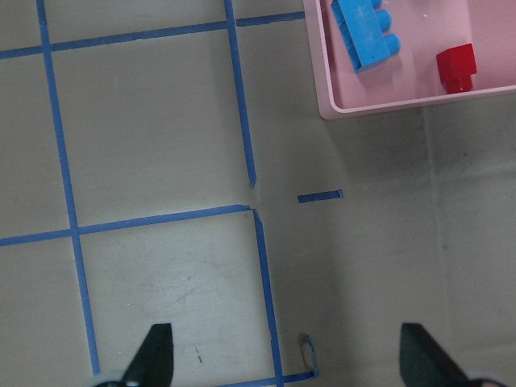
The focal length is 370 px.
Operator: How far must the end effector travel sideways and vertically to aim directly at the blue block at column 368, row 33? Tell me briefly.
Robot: Go 11.7 cm to the right and 22.1 cm up.
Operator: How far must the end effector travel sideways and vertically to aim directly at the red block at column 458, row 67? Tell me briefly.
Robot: Go 23.1 cm to the right and 18.1 cm up.
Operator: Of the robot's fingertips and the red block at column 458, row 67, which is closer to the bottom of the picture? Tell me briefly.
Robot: The robot's fingertips are nearer the bottom of the picture than the red block at column 458, row 67.
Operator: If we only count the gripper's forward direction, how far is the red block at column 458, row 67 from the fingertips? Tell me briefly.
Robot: About 32.8 cm, forward only.
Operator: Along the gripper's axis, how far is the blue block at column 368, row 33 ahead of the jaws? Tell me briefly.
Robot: 32.6 cm from the fingertips.
